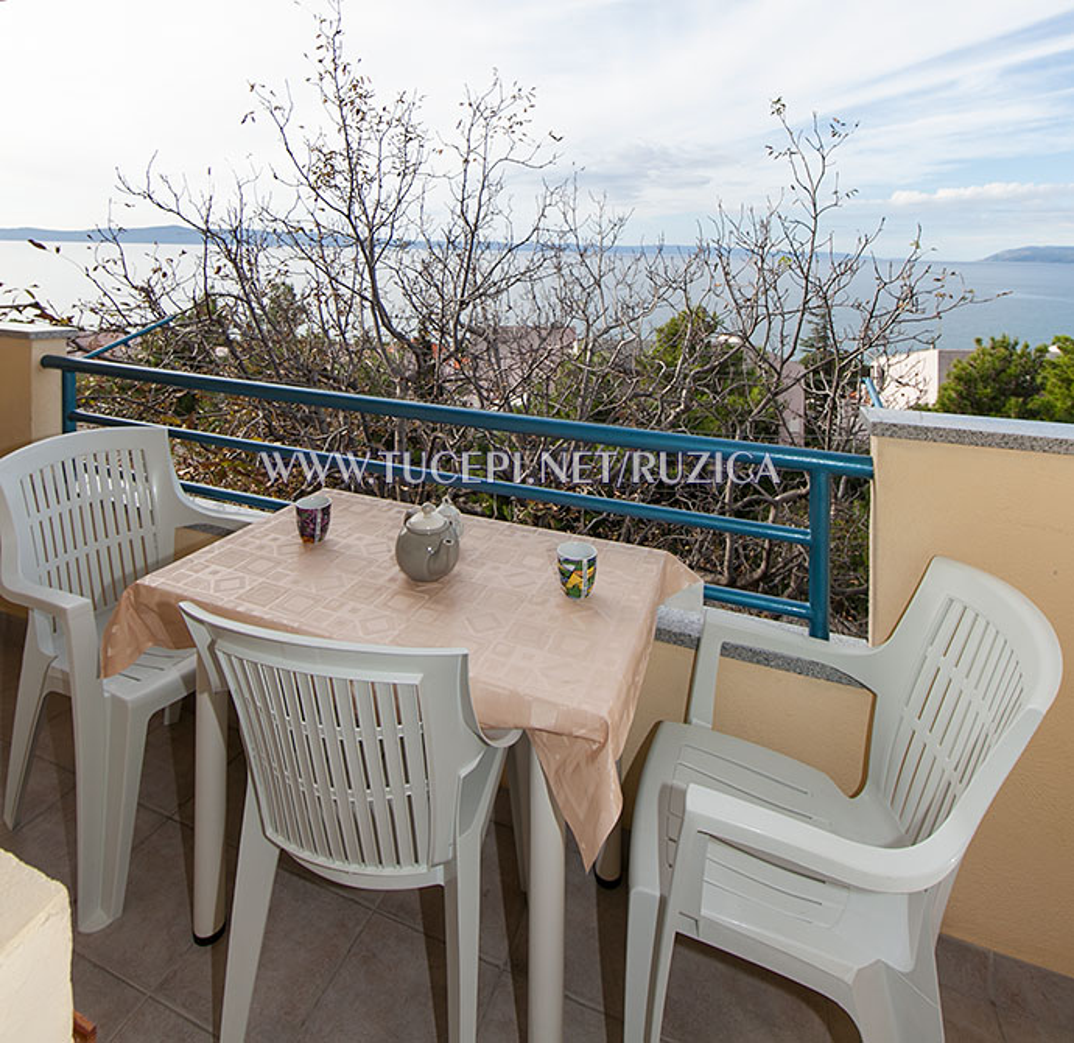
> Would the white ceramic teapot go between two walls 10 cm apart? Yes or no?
no
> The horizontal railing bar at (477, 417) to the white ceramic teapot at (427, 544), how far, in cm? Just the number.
51
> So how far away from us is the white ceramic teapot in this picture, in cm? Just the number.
158
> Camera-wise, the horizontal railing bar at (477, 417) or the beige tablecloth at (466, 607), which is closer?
beige tablecloth
